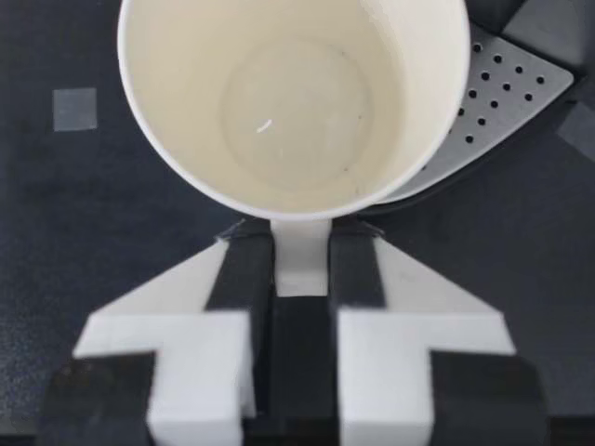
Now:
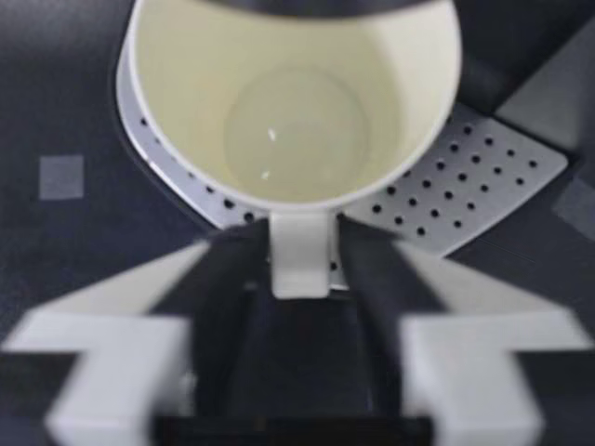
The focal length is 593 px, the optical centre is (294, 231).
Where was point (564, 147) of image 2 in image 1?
[570, 64]
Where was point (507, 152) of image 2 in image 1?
[515, 70]
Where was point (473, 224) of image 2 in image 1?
[483, 140]
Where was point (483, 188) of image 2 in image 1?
[493, 104]
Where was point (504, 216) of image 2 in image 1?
[513, 131]
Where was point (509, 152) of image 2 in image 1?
[517, 70]
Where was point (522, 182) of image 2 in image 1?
[530, 98]
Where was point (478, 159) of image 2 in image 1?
[488, 76]
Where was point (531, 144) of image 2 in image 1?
[538, 61]
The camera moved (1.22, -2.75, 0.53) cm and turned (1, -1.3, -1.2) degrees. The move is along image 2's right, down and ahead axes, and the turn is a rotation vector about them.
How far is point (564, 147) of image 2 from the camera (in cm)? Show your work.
Match in image 1: (570, 64)
Lens distortion: small
Corrected for the turn = (570, 64) rotated by (-1, 1.3, 1.2) degrees = (589, 79)
Disparity in y = 79 - 147 = -68 px
Pixels from centre = 79 - 231 = -152 px
Depth = (focal length × move down - pixels from centre × move ahead) / disparity = (593 × (-2.75) - (-152) × 0.53) / (-68) = (-1630.75 - (-80.56)) / (-68) = -1550.19 / (-68) = 22.8 cm
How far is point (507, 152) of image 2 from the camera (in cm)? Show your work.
Match in image 1: (515, 70)
Lens distortion: small
Corrected for the turn = (515, 70) rotated by (-1, 1.3, 1.2) degrees = (533, 85)
Disparity in y = 85 - 152 = -67 px
Pixels from centre = 85 - 231 = -146 px
Depth = (focal length × move down - pixels from centre × move ahead) / disparity = (593 × (-2.75) - (-146) × 0.53) / (-67) = (-1630.75 - (-77.38)) / (-67) = -1553.37 / (-67) = 23.2 cm
